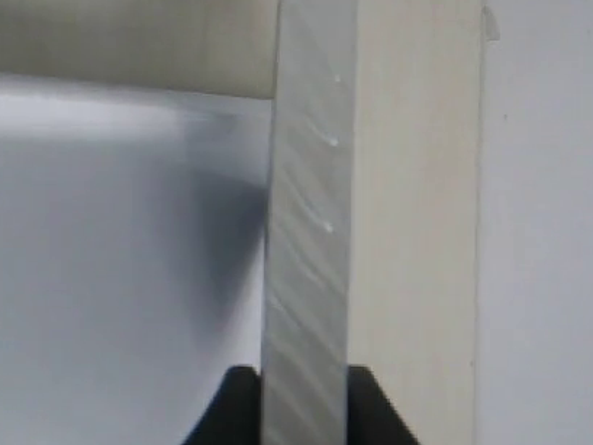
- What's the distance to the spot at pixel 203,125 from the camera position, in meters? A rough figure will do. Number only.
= 0.28
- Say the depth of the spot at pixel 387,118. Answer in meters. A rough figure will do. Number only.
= 0.39
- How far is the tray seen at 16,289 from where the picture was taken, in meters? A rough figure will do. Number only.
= 0.24
